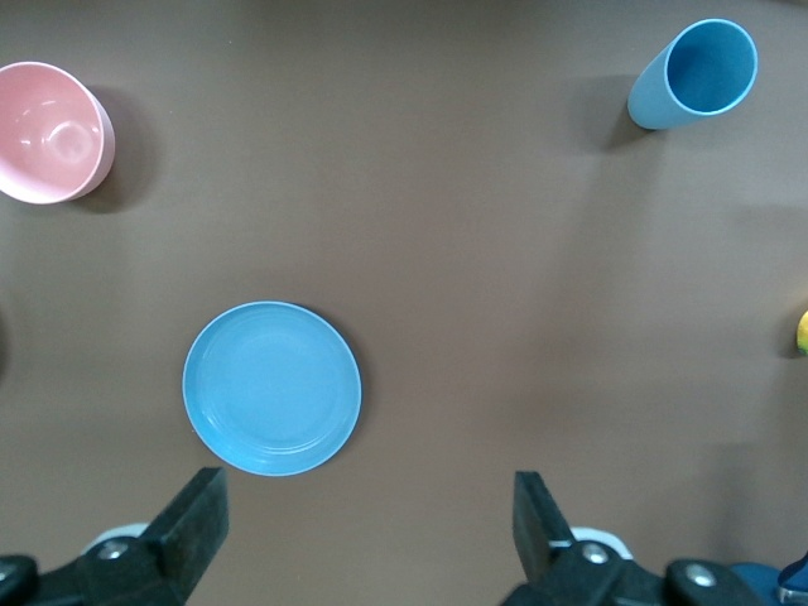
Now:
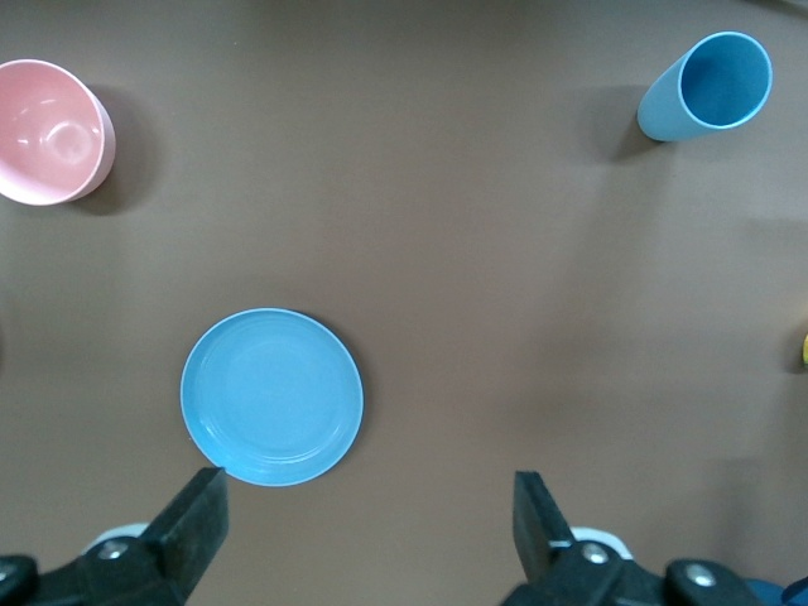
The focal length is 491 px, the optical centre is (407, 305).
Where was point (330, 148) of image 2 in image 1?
[324, 143]
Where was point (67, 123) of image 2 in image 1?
[68, 123]
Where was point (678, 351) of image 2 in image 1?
[672, 338]
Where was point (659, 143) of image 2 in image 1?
[650, 131]
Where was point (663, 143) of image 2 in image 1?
[653, 131]
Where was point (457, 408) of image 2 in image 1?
[454, 397]
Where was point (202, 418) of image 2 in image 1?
[204, 410]
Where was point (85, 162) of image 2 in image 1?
[85, 161]
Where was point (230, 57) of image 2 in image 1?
[225, 55]
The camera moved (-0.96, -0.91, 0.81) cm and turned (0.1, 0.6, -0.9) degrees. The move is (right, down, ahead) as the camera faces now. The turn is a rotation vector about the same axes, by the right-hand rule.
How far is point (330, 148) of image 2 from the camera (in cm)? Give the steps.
In image 1: (324, 143)
Lens distortion: small
With the camera's turn undone = (324, 143) rotated by (-0.1, -0.6, 0.9) degrees = (321, 142)
Disparity in x = 321 - 330 = -9 px, too small to triangulate
Depth by eye: about 51.8 cm
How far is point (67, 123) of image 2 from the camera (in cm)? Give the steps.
In image 1: (68, 123)
Lens distortion: small
With the camera's turn undone = (68, 123) rotated by (-0.1, -0.6, 0.9) degrees = (64, 117)
Disparity in y = 117 - 123 = -6 px, too small to triangulate
Depth by eye: about 50.7 cm
